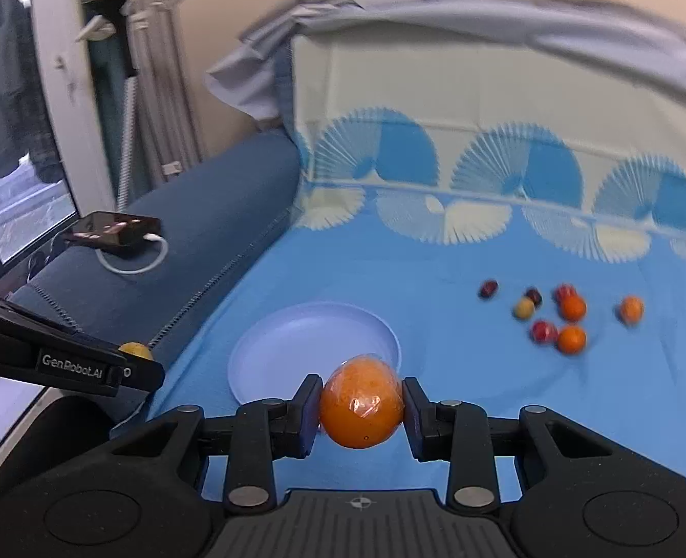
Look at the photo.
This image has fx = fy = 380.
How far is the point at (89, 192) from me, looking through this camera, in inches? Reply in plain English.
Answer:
The photo places the point at (89, 192) at a depth of 41.3 inches.
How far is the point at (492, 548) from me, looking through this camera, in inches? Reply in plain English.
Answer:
The photo places the point at (492, 548) at a depth of 1.6 inches.
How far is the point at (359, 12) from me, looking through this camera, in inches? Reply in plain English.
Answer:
The photo places the point at (359, 12) at a depth of 25.9 inches.
